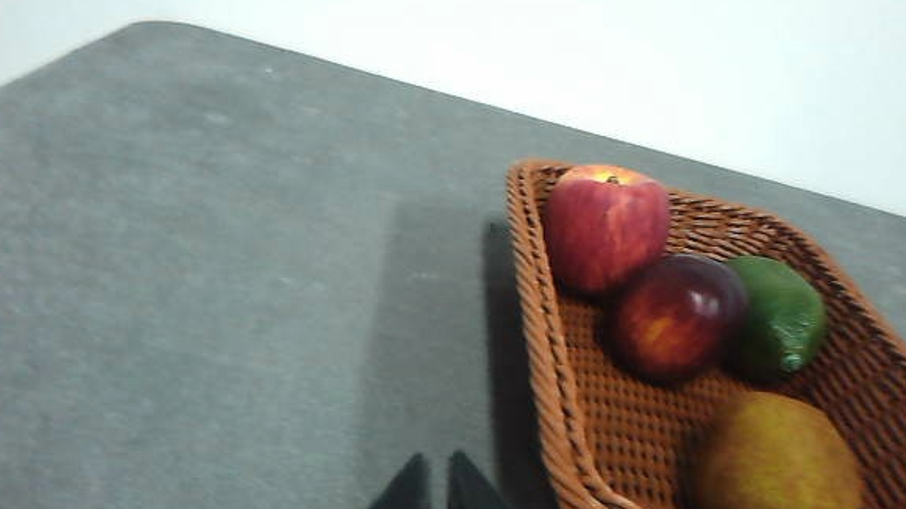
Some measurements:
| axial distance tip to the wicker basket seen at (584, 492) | 6.6 cm. |
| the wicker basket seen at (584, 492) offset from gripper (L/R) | Right by 4.0 cm. |
